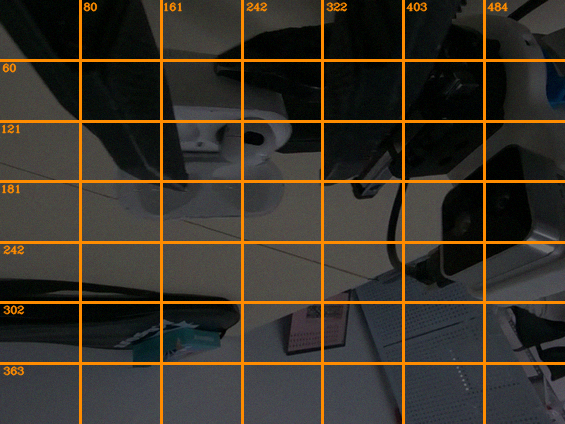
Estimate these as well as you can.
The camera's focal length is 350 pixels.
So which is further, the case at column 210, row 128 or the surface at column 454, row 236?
surface at column 454, row 236
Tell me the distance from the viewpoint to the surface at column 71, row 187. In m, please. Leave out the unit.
0.289
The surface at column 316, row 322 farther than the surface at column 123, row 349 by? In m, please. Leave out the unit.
0.339
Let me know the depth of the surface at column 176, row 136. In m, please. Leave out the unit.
0.091
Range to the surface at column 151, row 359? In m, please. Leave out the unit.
0.612
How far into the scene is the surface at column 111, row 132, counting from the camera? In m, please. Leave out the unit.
0.068
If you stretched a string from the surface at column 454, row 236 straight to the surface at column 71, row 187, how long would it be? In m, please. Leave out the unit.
0.291
